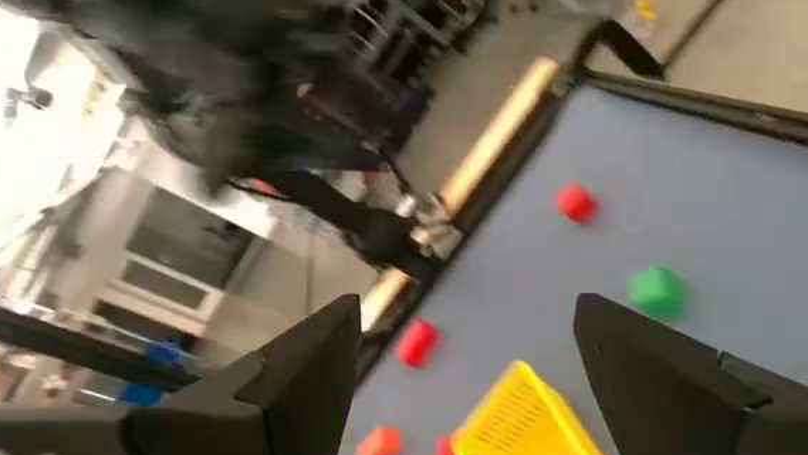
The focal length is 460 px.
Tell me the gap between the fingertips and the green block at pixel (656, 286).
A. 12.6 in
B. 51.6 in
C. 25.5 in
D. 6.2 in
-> A
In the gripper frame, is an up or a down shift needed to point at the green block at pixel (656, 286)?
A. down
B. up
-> A
